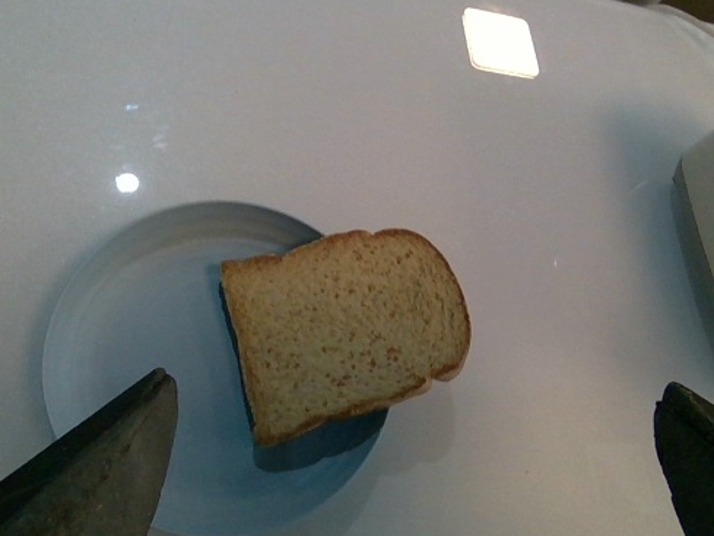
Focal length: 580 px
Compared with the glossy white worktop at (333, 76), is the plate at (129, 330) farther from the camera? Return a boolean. false
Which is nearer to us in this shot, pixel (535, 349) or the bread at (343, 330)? the bread at (343, 330)
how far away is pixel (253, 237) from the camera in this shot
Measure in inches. 15.2 in
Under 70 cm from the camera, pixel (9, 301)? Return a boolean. true
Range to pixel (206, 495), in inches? 12.1 in
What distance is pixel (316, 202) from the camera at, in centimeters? 42.2 cm
